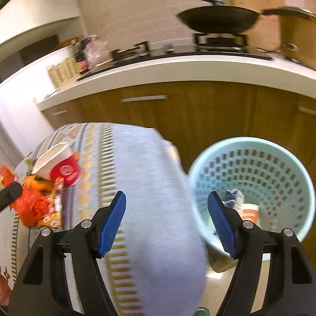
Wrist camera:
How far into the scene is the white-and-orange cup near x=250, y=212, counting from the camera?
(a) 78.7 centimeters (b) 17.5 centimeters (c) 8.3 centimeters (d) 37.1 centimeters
(d)
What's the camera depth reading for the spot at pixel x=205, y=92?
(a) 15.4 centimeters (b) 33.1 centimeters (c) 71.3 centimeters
(b)
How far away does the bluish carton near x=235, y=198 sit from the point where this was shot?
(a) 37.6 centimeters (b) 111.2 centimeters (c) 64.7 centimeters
(a)
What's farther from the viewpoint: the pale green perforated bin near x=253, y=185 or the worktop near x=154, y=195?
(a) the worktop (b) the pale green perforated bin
(b)
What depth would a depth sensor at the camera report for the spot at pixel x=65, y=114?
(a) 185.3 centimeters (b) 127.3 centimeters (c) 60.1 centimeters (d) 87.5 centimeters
(c)
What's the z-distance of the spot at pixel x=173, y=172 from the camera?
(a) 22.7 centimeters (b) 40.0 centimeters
(a)
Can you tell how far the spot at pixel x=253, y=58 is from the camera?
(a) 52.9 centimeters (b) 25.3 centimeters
(b)
